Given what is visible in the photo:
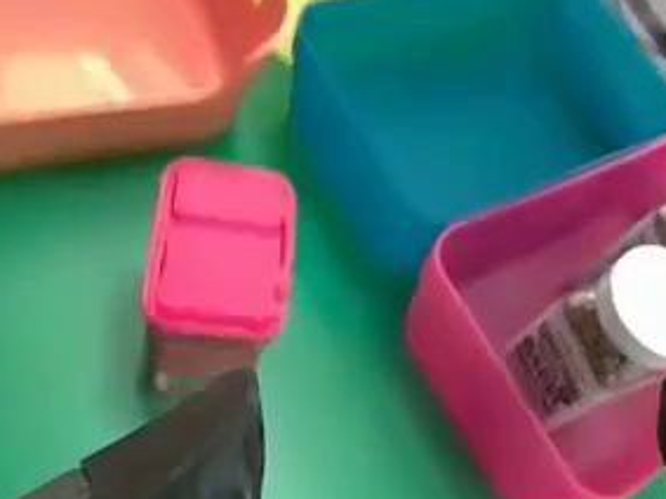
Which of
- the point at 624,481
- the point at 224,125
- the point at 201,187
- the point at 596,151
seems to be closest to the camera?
the point at 201,187

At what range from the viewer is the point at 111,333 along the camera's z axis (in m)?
0.33

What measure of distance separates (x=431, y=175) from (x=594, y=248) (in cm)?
9.8

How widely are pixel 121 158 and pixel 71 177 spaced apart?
0.02 metres

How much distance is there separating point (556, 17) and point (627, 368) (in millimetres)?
246

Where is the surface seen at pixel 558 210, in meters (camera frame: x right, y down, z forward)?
(0.111, -0.019, 0.366)

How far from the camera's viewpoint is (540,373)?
1.046ft

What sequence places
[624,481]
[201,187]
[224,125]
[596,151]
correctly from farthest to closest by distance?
[596,151]
[224,125]
[624,481]
[201,187]

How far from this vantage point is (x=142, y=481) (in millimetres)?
72

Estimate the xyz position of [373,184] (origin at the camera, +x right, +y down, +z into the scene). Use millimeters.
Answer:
(19, -29, 350)

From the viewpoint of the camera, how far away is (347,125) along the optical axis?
34.9cm

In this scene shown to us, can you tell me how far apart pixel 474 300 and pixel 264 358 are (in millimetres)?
109

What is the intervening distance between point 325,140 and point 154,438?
299 mm

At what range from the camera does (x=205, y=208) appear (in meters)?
0.27

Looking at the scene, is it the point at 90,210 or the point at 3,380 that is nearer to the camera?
the point at 3,380

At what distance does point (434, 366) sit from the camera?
1.130 ft

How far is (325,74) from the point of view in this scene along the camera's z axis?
0.35 m

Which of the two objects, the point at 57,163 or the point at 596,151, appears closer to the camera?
the point at 57,163

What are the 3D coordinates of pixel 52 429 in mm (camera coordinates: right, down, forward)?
(-108, 70, 306)

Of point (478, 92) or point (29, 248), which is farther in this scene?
point (478, 92)

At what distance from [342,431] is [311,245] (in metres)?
0.09

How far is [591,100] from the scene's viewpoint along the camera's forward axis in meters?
0.44

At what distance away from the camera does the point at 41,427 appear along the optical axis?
12.02 inches
